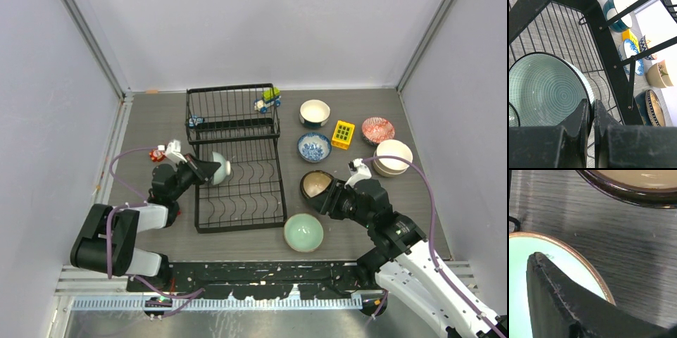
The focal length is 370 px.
- In this picture, how far from the camera is pixel x=552, y=287, in m?
- Approximately 0.103 meters.
- which is deeper pixel x=663, y=198 or pixel x=560, y=229
- Pixel x=560, y=229.
- Could you check if pixel x=569, y=316 is closer to the camera than 0.12 meters? Answer yes or no.
- Yes.
- Less than 0.5 meters from the camera: is that where pixel x=584, y=208 is? Answer yes or no.
- Yes.
- Estimate the real-world distance between pixel x=663, y=198 and pixel x=588, y=212. I need it in m.
- Approximately 0.098 meters.
- distance from pixel x=584, y=208 to pixel x=560, y=229, in m?
- Approximately 0.025 meters.
